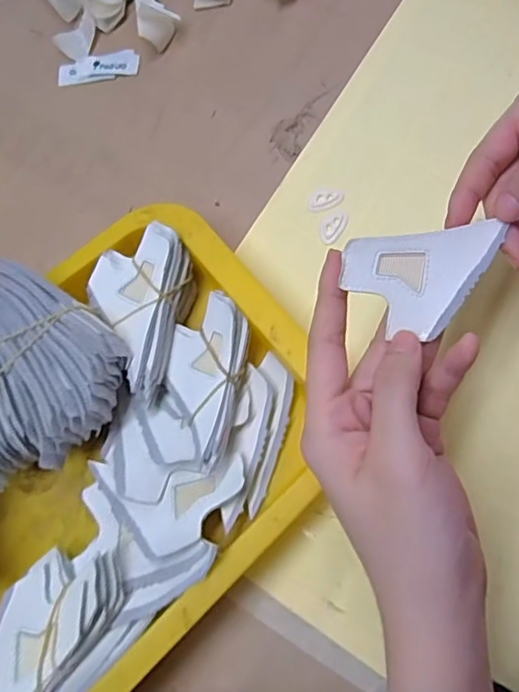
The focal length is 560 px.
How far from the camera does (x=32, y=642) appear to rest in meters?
0.334

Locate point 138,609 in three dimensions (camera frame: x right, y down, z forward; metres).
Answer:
(-0.050, 0.113, 0.331)

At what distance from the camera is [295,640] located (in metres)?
0.346

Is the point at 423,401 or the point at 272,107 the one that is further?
the point at 272,107

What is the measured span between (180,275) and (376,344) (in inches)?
5.71

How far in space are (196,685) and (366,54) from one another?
1.285ft

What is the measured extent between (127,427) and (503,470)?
0.213 m

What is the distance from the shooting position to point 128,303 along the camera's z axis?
1.153 ft

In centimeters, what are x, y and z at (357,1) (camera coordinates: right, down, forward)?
(7.5, -27.7, 39.0)

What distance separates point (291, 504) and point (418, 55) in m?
0.313

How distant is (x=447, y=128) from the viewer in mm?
361

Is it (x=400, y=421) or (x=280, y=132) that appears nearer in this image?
(x=400, y=421)

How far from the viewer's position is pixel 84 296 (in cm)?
36.2

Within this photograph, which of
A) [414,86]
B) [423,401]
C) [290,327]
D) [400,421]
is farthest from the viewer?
[414,86]

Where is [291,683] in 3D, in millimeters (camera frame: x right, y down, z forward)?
(23, 156, 345)

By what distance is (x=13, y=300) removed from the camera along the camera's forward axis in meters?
0.334

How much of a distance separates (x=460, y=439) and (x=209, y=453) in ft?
0.453

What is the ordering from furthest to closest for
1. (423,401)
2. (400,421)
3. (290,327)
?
(290,327) > (423,401) > (400,421)

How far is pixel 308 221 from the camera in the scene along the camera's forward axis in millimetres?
375

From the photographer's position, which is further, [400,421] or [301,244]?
[301,244]

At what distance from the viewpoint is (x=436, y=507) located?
23.0 cm

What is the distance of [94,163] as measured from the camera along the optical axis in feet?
1.374

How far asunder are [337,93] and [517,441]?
0.862 ft
